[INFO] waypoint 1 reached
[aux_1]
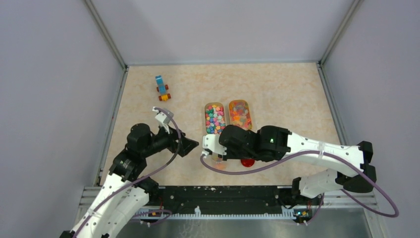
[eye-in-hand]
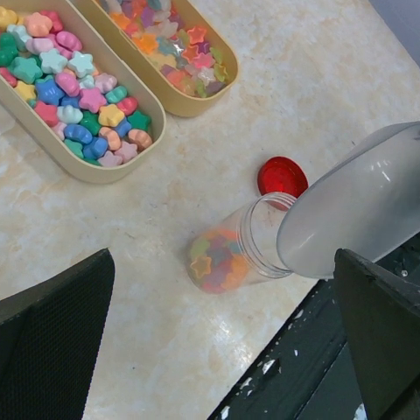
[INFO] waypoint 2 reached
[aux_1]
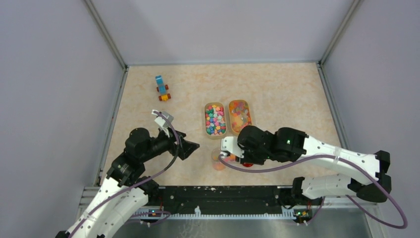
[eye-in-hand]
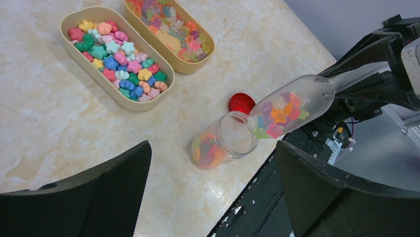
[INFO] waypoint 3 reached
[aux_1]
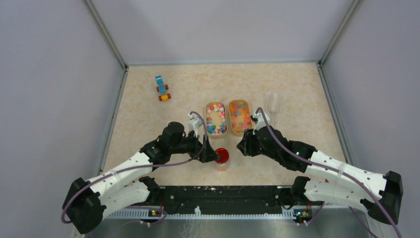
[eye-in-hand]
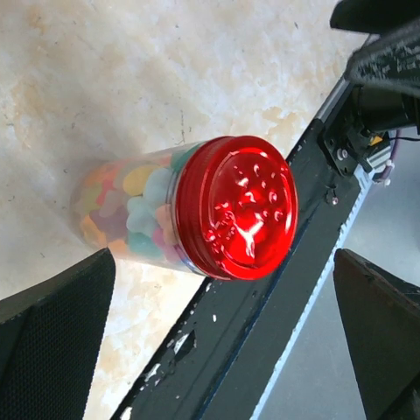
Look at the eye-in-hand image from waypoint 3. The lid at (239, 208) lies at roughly 16 cm from the camera.
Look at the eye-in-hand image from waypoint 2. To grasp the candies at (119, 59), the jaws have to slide left.
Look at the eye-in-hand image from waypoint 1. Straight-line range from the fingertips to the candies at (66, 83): 26 cm.
